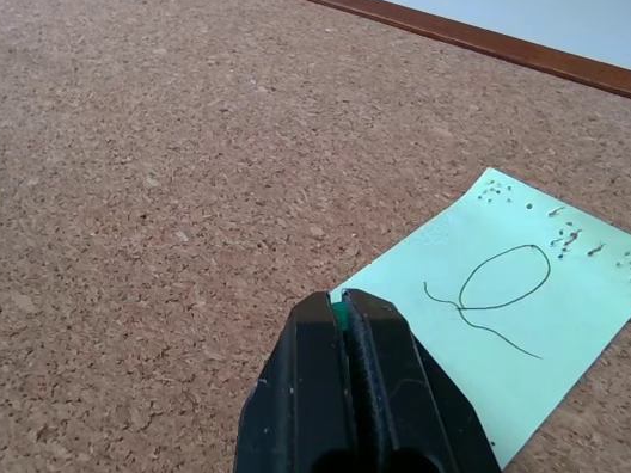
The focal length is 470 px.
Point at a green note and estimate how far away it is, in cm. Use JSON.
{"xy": [514, 287], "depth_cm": 11.5}
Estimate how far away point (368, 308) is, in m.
0.088
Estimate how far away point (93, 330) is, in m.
0.108
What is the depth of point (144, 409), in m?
0.096
